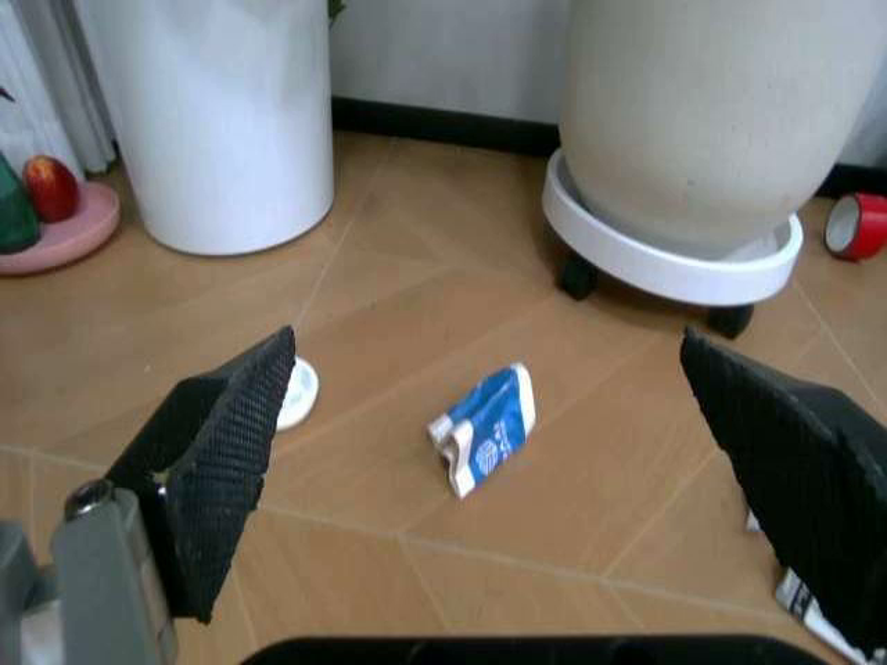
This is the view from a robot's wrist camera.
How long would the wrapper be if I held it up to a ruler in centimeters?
11.9
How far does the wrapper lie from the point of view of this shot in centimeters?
47.7
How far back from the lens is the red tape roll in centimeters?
78.3
